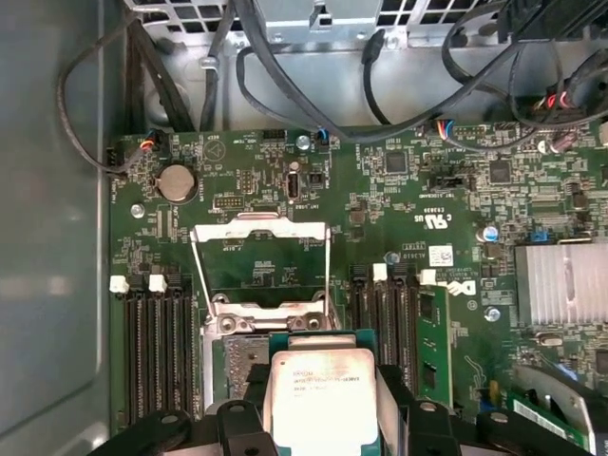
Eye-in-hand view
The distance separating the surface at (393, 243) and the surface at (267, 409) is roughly 11.5 centimetres.
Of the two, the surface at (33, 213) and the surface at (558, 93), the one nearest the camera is the surface at (33, 213).
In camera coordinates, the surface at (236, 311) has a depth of 20.0 centimetres.
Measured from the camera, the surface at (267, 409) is 12.8 centimetres away.
